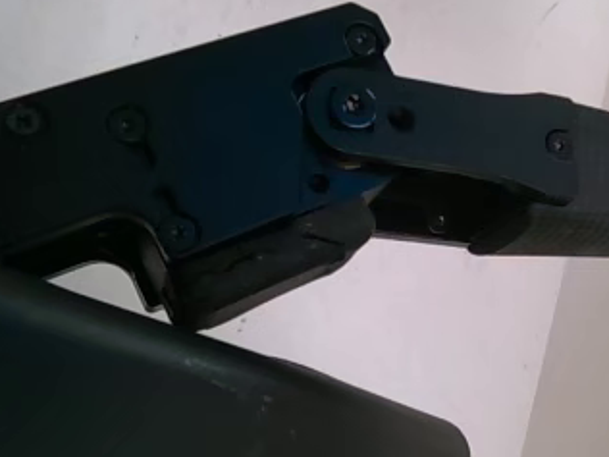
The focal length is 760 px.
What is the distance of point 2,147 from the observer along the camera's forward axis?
0.078 meters

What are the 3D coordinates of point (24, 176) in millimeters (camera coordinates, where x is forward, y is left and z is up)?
(78, 27, 5)

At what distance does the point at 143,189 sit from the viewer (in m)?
0.080

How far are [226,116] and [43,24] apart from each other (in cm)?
14.1

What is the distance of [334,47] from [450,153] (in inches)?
0.72

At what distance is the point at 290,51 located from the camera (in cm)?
8.8

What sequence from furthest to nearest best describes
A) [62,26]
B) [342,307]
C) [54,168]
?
[342,307] → [62,26] → [54,168]

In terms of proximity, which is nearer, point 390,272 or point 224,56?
point 224,56

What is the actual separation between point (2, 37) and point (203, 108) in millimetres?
134

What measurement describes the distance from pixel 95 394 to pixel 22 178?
0.99 inches

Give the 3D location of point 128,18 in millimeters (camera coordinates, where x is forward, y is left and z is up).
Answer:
(228, 50, 61)

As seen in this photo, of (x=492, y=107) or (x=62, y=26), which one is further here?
(x=62, y=26)

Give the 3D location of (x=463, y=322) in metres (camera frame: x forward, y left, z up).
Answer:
(0.472, -0.101, -0.060)

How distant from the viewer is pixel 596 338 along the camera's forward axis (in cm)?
76.7

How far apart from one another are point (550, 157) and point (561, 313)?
2.472 ft

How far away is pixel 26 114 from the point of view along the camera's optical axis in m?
0.079

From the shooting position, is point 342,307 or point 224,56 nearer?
point 224,56

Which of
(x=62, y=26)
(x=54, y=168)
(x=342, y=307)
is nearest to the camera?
(x=54, y=168)

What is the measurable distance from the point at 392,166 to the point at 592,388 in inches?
29.06

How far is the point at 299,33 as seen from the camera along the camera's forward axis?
8.8 centimetres

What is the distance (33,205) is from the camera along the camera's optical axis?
78 mm

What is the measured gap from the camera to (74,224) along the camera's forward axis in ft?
0.257

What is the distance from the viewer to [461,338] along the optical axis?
47.1 cm
